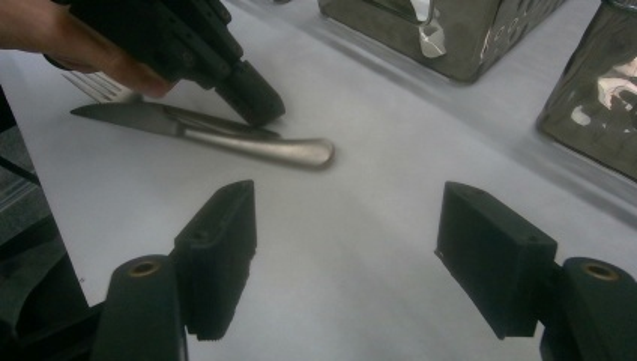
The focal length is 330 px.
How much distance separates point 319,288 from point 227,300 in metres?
0.094

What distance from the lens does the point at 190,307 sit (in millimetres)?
69

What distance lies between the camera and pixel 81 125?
25.9 centimetres

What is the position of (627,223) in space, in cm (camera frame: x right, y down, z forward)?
(14.6, 2.0, 15.3)

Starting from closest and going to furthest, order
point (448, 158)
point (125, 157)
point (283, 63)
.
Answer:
point (448, 158)
point (125, 157)
point (283, 63)

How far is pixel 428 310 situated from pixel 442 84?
144 millimetres

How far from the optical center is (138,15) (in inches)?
5.95

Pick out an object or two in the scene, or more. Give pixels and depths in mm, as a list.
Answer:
- fork [96, 86]: 283 mm

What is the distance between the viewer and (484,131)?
0.193 meters

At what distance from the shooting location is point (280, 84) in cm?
24.4

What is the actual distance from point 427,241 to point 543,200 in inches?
2.48

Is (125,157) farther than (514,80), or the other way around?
(125,157)

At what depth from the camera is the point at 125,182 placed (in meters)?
0.220

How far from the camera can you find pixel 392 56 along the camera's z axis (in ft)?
0.783

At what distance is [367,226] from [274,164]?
0.234 ft

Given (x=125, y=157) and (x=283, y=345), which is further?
(x=125, y=157)

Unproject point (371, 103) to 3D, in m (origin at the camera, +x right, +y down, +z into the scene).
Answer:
(0.036, -0.052, 0.219)

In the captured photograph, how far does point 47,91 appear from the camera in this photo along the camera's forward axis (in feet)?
0.960
